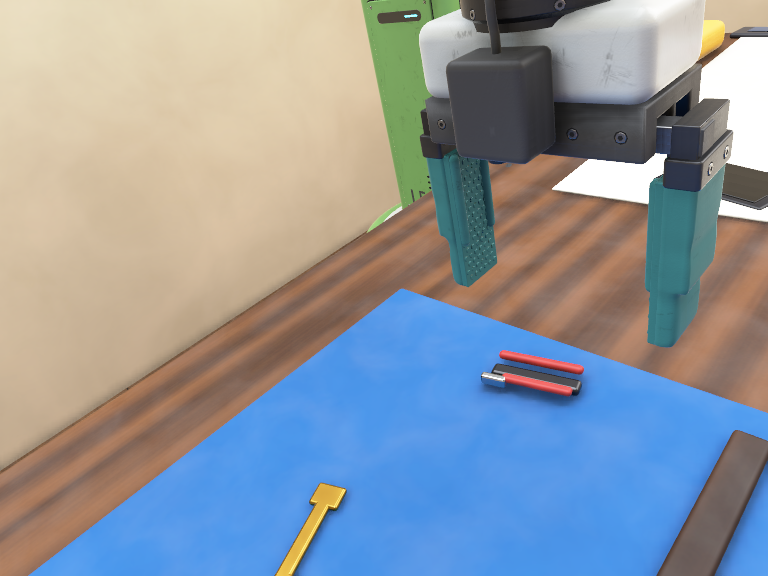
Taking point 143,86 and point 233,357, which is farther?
point 143,86

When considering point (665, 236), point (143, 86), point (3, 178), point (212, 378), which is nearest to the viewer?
point (665, 236)

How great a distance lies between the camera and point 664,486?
0.312 metres

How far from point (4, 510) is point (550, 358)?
1.339 ft

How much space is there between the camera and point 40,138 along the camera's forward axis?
140.6cm

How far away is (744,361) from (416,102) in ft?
2.289

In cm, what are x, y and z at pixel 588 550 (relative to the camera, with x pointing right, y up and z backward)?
(10.5, -13.4, -29.0)

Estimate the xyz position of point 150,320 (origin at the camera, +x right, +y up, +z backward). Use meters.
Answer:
(-0.713, -0.099, -1.734)

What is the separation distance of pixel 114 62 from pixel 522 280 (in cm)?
139.9

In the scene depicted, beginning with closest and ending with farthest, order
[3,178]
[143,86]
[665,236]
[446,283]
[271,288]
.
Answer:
1. [665,236]
2. [446,283]
3. [3,178]
4. [143,86]
5. [271,288]

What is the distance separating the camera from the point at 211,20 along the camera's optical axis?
1.637 meters

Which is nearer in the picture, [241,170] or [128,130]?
[128,130]

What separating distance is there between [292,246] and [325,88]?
56.6 centimetres

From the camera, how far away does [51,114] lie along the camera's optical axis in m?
1.410

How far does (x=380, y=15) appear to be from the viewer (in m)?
0.908

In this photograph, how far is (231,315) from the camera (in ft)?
6.365

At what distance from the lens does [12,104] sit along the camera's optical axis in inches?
53.04

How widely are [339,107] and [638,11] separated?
1.975 meters

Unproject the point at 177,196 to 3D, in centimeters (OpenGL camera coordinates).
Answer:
(-61.7, 27.3, -169.6)

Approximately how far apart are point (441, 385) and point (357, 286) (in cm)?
18.3

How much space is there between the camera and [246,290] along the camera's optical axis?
1959 millimetres

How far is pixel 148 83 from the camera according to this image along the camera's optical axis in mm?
1556

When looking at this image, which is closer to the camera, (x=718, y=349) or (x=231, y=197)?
(x=718, y=349)
